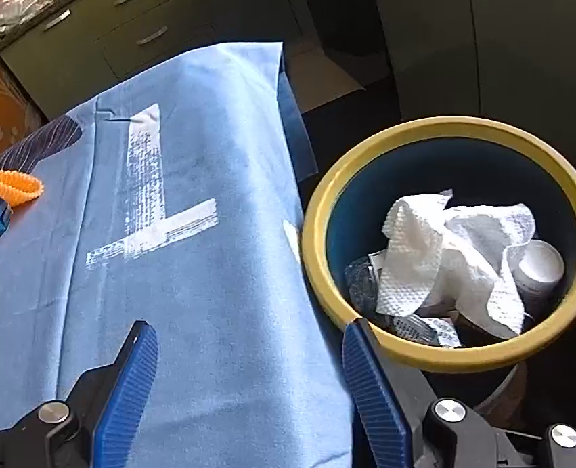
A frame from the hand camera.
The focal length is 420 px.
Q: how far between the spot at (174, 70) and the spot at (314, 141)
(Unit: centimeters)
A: 102.0 centimeters
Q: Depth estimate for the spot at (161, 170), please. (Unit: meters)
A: 0.355 meters
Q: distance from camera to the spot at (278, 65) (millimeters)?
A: 504 millimeters
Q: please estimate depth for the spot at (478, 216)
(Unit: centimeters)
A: 31.0 centimeters
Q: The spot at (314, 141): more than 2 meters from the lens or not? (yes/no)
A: no
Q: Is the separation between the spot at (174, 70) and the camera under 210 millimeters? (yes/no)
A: no
